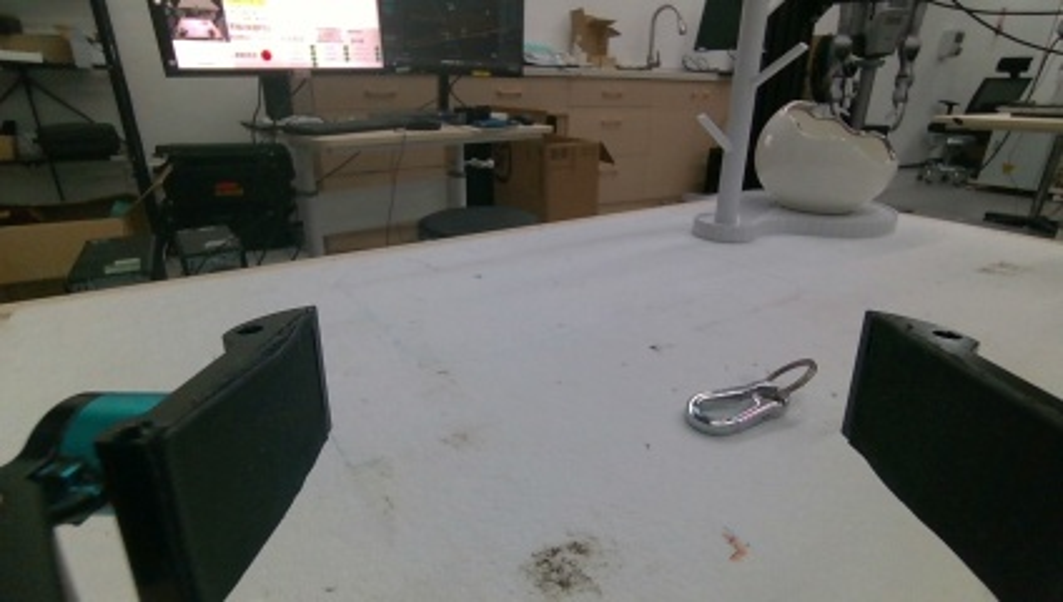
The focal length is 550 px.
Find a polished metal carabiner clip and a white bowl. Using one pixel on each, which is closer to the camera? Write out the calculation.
Polished metal carabiner clip: pixel (725, 410), depth ~ 23.7 cm
White bowl: pixel (826, 161), depth ~ 51.5 cm
Comparison: 23.7 < 51.5
Closer to the camera: polished metal carabiner clip
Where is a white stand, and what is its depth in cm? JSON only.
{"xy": [748, 216], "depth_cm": 54.2}
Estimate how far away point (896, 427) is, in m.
0.08
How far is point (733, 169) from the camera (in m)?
0.49
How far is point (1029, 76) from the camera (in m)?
3.88
